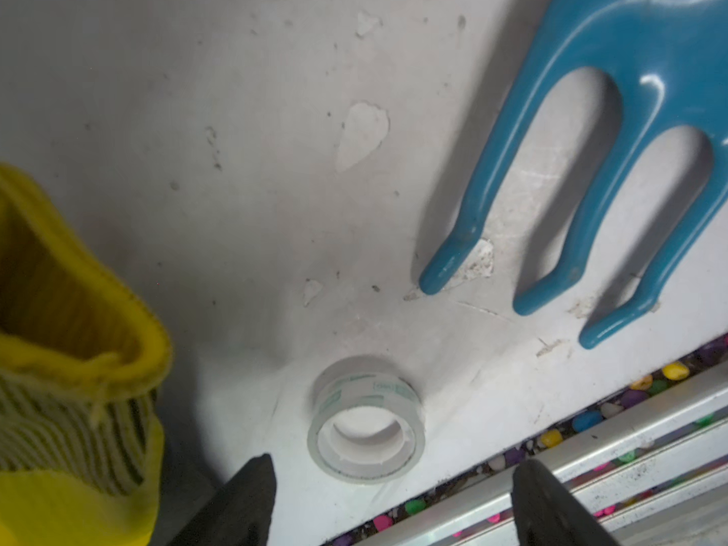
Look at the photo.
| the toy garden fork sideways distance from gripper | right by 64mm |
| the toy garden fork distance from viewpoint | 74mm |
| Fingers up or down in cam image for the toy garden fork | up |
